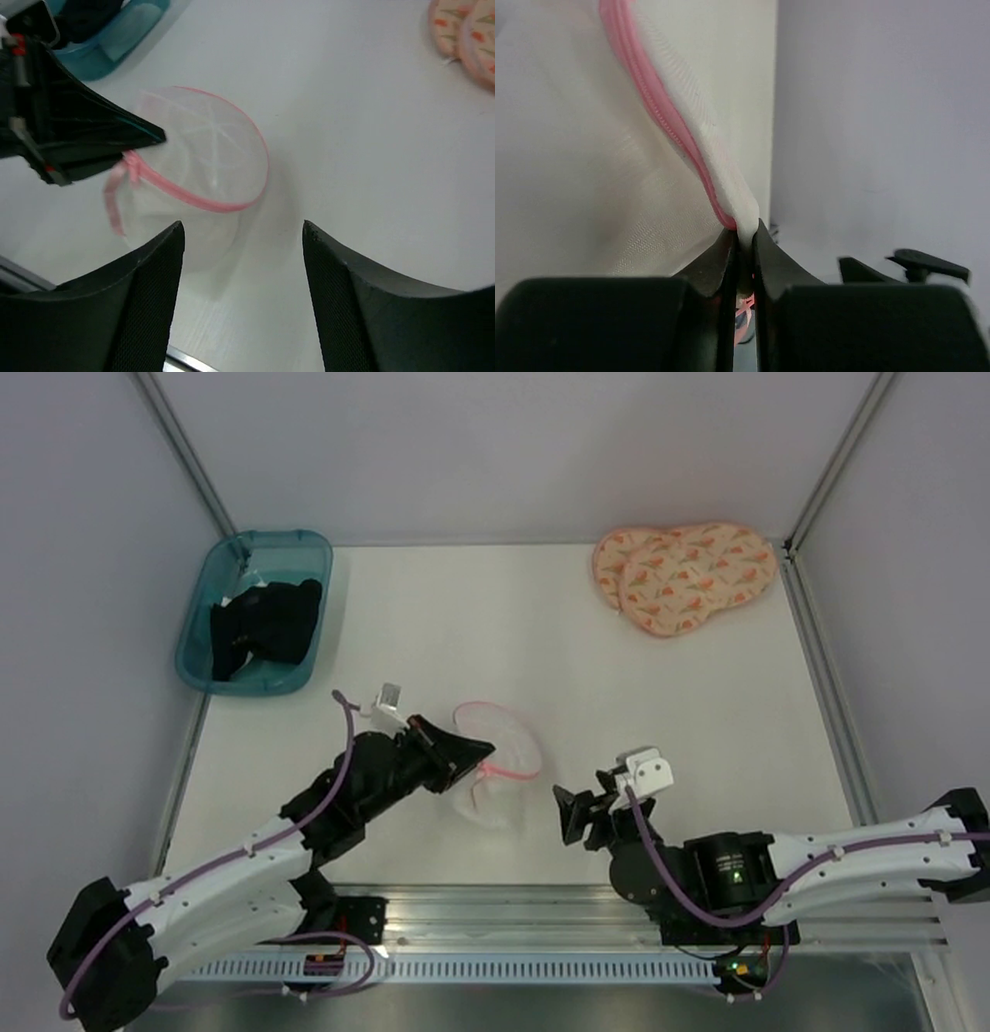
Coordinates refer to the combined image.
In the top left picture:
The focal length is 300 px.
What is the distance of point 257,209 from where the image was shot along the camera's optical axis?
1.276ft

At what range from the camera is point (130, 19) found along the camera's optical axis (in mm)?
581

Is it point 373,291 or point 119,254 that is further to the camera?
point 119,254

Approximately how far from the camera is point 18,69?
0.211 metres

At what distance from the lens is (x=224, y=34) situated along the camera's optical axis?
1.969 feet

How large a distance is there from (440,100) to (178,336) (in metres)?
0.467

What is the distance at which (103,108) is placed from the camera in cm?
23.8

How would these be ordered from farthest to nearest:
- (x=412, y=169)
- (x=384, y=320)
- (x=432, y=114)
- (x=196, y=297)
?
(x=432, y=114)
(x=412, y=169)
(x=196, y=297)
(x=384, y=320)

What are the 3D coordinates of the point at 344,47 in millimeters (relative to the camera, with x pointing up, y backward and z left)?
(244, -524, -172)

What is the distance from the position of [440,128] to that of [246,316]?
1.160 feet

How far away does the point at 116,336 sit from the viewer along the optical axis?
0.073 m

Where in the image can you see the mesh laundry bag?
[204,159]

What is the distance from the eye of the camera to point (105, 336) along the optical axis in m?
0.067

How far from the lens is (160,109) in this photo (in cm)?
27.0

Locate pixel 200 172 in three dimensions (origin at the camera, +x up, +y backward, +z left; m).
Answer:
(0.011, -0.254, 0.038)

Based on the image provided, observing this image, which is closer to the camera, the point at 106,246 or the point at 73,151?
the point at 73,151

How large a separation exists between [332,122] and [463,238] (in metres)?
0.220

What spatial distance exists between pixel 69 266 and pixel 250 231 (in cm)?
24.1
